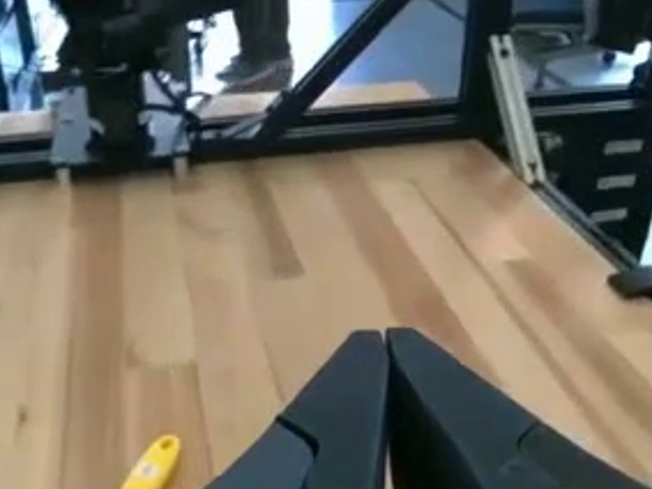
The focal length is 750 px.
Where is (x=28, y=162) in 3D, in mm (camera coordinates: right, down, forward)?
(-273, -75, 678)

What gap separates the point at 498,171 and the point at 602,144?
0.171 meters

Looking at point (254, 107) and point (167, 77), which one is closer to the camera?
point (167, 77)

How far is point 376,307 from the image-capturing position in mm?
517

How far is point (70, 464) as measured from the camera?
15.45 inches

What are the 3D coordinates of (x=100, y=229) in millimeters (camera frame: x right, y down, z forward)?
(-184, -12, 606)

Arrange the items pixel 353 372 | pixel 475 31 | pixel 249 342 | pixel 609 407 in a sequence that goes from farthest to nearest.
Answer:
pixel 475 31
pixel 249 342
pixel 609 407
pixel 353 372

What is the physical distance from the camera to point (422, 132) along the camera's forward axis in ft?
2.490

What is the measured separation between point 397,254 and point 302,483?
0.516 m

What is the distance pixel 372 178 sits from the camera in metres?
0.692

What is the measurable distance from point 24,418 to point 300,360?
0.538 ft

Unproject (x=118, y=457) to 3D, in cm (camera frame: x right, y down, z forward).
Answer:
(-11.0, 11.3, 39.6)

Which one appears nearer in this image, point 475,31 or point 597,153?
point 475,31

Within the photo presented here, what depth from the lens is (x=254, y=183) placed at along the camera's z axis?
680mm

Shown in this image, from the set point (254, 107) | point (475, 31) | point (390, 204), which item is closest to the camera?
point (390, 204)

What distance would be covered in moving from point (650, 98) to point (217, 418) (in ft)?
2.036

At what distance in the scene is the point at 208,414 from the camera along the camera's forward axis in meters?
0.426

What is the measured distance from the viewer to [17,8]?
2.710 metres

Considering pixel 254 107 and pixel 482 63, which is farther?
pixel 254 107

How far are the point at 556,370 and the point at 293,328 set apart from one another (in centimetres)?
16.8

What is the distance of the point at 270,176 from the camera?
69.5cm

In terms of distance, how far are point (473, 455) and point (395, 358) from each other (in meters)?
0.026

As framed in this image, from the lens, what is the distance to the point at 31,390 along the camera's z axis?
440 mm
